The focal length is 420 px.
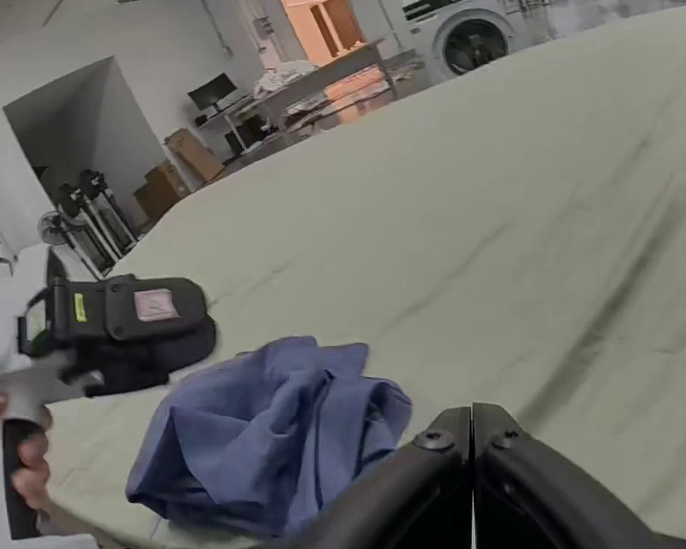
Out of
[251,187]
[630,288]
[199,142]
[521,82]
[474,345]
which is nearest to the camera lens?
[630,288]

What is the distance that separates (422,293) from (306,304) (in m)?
0.151

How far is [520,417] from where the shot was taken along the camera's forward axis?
229mm

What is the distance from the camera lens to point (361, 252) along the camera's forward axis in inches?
19.81

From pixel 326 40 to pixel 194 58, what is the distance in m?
2.433

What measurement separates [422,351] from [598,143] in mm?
328

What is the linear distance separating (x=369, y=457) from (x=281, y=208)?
61.8 centimetres

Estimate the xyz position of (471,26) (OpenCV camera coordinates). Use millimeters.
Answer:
(614, -1324, 1885)

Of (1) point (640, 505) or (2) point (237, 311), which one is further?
(2) point (237, 311)

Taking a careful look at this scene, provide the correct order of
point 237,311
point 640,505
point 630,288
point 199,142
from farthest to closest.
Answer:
point 199,142, point 237,311, point 630,288, point 640,505

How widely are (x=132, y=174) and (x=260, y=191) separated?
19.699 ft

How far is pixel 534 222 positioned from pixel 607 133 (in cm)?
18.5

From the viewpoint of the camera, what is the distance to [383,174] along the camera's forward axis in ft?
2.228

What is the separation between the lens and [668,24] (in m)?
0.631

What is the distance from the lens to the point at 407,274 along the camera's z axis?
0.415 m

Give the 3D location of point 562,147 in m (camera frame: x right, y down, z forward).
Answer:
(0.264, -0.157, 0.444)

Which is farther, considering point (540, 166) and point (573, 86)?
point (573, 86)

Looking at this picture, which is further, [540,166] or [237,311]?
[237,311]

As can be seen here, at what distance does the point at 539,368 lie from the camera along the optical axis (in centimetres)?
24.6

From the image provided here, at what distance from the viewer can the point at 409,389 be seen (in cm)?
30.0

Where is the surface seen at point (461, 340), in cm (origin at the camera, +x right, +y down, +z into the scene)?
(8.8, 5.2, 30.7)

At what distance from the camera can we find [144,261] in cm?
115.0

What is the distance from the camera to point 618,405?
191mm
